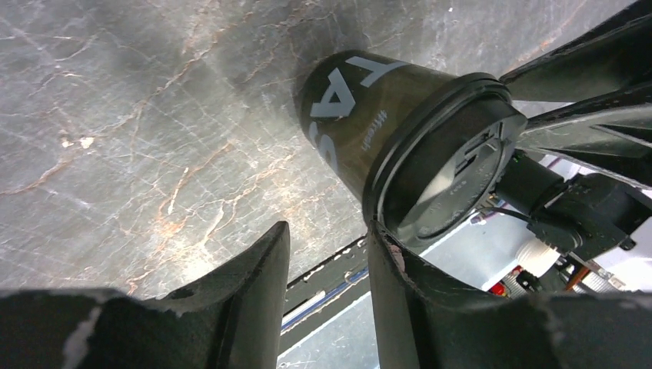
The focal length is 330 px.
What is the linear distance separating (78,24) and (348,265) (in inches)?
12.02

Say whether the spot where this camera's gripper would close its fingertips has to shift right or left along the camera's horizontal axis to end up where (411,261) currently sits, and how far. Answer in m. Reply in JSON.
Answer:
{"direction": "right", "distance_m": 0.025}

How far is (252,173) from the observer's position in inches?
8.58

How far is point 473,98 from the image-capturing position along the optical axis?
0.134 meters

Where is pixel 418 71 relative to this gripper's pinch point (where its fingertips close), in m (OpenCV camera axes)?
(0.042, -0.071, 0.004)

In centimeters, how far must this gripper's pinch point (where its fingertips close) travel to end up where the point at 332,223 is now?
15.3

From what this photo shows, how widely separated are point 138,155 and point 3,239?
0.072 meters

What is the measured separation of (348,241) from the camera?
1.109ft

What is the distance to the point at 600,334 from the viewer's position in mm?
31

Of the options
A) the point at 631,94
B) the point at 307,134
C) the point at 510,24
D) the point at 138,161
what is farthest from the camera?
the point at 510,24

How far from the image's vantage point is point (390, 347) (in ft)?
0.301

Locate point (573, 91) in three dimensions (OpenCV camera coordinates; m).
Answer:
(0.132, -0.052, 0.180)

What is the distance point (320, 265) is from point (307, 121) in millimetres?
183

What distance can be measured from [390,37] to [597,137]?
13.0 cm

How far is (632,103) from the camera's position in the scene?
0.137m

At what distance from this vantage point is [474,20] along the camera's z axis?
25.1 cm

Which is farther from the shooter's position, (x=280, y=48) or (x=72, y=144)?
(x=280, y=48)

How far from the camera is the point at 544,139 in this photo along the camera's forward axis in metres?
0.163

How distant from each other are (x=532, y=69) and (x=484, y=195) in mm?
70

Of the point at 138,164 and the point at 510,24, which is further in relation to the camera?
the point at 510,24

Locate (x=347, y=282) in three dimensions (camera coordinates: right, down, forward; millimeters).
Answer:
(19, 112, 384)

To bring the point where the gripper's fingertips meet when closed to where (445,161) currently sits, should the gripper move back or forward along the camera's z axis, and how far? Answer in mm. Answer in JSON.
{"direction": "back", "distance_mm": 20}

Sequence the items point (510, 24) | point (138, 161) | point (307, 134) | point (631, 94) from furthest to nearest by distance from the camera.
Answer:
1. point (510, 24)
2. point (307, 134)
3. point (138, 161)
4. point (631, 94)

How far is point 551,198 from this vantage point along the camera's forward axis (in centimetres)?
37.5

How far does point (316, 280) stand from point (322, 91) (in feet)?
0.728

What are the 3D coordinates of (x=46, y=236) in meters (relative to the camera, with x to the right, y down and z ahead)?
(-0.145, 0.026, 0.168)

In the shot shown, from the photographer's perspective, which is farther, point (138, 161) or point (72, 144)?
point (138, 161)
